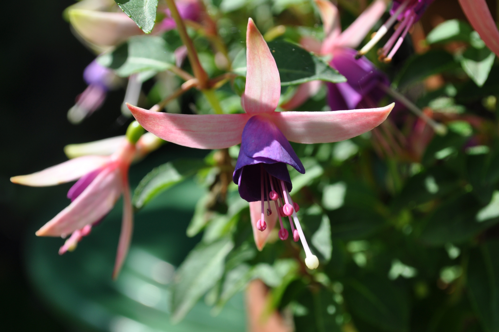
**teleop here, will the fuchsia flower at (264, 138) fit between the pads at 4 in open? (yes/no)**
Yes.

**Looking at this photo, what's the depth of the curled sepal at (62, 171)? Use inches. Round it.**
Looks like 6 in.

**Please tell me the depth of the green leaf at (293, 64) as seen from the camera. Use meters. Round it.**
About 0.14 m from the camera.

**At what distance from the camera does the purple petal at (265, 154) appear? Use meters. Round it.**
It's roughly 0.13 m from the lens.

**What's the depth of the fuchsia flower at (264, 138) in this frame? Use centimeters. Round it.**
Close to 13 cm.

